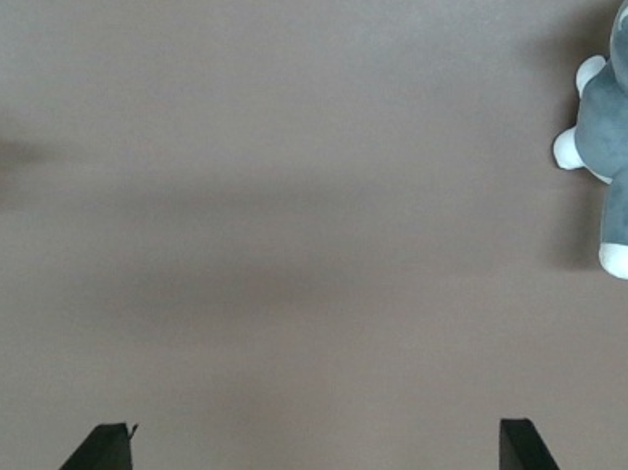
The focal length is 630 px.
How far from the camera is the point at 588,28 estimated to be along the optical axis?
575 millimetres

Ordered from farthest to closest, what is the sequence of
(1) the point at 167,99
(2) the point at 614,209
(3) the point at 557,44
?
(1) the point at 167,99, (3) the point at 557,44, (2) the point at 614,209

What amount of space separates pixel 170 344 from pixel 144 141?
0.720 ft

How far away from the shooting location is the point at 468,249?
0.64 meters

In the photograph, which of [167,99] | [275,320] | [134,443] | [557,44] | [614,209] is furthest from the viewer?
[134,443]

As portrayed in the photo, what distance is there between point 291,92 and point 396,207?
0.512 feet

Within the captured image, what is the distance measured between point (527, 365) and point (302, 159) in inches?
12.82

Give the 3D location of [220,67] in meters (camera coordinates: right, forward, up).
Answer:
(-0.092, 0.615, 0.166)

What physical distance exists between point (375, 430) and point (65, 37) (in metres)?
0.52

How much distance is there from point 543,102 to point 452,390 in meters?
0.32

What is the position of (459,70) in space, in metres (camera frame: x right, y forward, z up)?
(0.142, 0.596, 0.161)

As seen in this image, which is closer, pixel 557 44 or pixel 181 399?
pixel 557 44

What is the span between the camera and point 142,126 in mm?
637

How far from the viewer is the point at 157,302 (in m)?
0.68

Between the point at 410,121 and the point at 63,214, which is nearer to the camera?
the point at 410,121

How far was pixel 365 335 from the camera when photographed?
67.1 cm

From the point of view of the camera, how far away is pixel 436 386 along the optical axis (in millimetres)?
678

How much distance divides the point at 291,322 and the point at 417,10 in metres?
0.34

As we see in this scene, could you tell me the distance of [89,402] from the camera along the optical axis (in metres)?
0.72

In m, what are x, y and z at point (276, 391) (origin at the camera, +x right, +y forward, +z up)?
(-0.039, 0.694, -0.170)

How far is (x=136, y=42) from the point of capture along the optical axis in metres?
0.62

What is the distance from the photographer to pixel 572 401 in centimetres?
66.9
